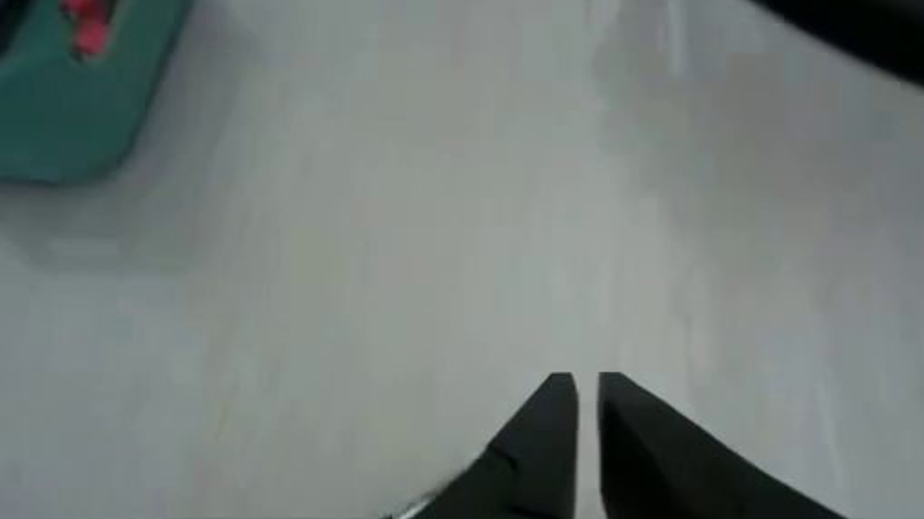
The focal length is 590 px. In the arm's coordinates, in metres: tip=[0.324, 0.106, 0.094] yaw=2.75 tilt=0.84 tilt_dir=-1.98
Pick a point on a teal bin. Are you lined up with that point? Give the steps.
Teal bin: at (44, 109)
Spot straight below the gripper: (553, 492)
Gap right in the picture ≈ -0.168 m
Gap up in the picture ≈ 0.110 m
Picture right, in the arm's axes = (cos(yaw), sin(yaw)) = (cos(2.75), sin(2.75)) = (-0.924, 0.382)
Picture up, in the arm's axes = (-sin(yaw), cos(yaw)) = (-0.382, -0.924)
Move = gap right * picture right + gap up * picture up = -0.168 * (-0.924, 0.382) + 0.110 * (-0.382, -0.924) = (0.113, -0.166) m
Target = tip + move = (0.324, 0.106) + (0.113, -0.166) = (0.437, -0.060) m
Length of the move = sqrt(0.113^2 + (-0.166)^2) = 0.201 m
Lined up (within 0.02 m)? 0.201 >= 0.02, so no
